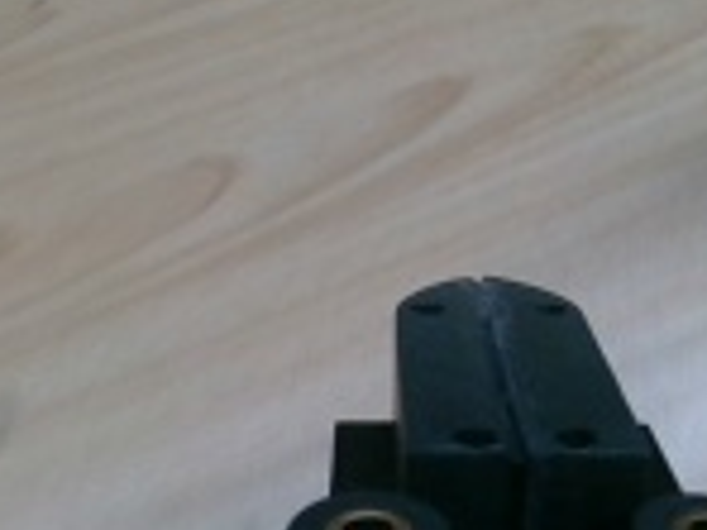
Less than 3 cm from the camera: is that where the spot at pixel column 465, row 494 is?
nope
Estimate how far from the lens the spot at pixel column 503, row 527 is. Answer in cm. Number only.
8.1
distance from camera to the spot at pixel column 589, row 518? Answer in cm. Number only.
7.9
What distance is there between the spot at pixel column 465, row 494 and the spot at pixel column 503, row 527? Answer in cm. Number only.
0.4
i need the depth for the spot at pixel column 427, row 470
Answer in cm. Number only.
8.0
Estimate the distance from the camera to the spot at pixel column 432, row 508. Answer in cm. Number only.
7.5
